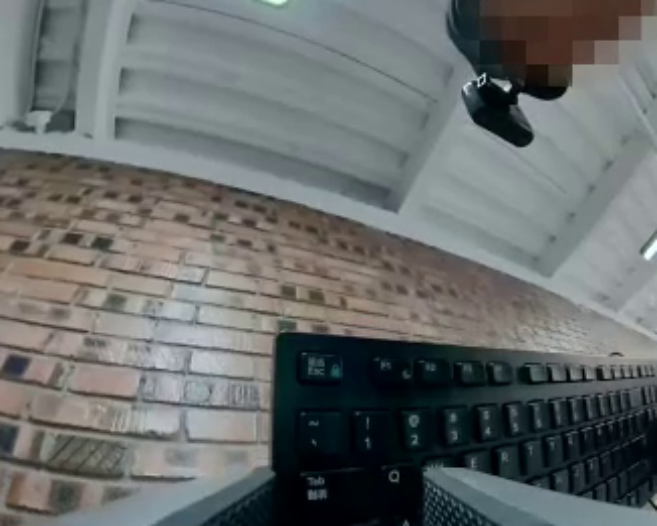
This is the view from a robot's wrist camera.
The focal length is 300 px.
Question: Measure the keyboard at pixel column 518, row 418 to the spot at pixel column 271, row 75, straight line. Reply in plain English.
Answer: ~162 centimetres

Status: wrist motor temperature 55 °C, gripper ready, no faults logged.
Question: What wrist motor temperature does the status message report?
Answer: 55 °C

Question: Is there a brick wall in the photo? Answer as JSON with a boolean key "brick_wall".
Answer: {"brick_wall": true}

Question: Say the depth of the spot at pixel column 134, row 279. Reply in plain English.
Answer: 61 centimetres from the camera.

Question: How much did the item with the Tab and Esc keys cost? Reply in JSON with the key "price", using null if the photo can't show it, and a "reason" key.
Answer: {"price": null, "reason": "The photo doesn't show what it cost."}

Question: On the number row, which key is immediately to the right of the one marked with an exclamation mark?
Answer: The 2 key

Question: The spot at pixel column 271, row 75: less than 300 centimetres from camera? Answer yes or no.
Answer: Yes

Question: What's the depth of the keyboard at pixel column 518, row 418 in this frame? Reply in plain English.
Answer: About 10 centimetres.

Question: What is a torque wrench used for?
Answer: It tightens a bolt or nut to a specific torque.

